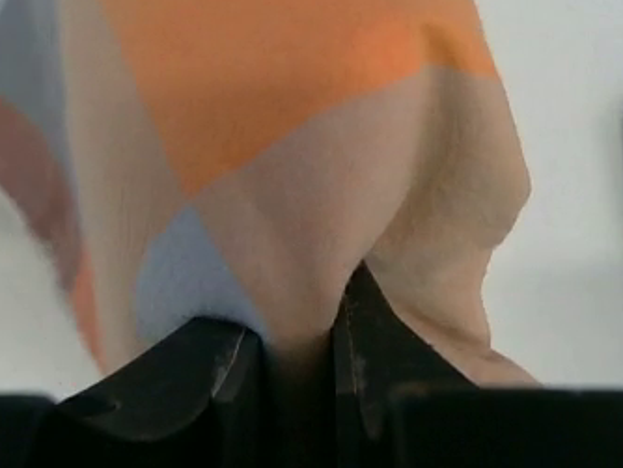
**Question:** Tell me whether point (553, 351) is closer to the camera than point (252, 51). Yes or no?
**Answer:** no

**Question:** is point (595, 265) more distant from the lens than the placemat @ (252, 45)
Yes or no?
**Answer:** yes

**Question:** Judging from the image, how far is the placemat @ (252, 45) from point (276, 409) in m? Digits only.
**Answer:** 0.059

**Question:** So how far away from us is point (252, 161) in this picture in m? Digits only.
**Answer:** 0.115

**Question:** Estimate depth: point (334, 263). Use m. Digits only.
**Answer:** 0.116

